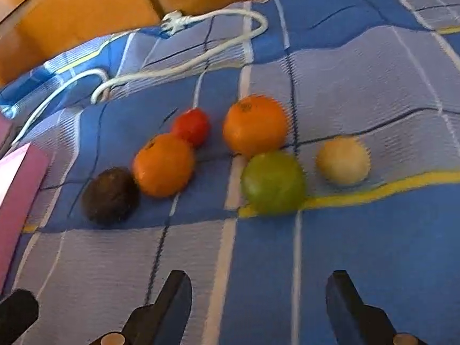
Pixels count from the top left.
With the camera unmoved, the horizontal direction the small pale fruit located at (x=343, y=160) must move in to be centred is left.
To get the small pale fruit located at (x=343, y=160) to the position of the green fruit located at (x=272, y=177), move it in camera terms 3.5 centimetres to the left, 0.8 centimetres down and 0.0 centimetres forward.
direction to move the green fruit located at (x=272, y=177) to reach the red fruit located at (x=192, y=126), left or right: left
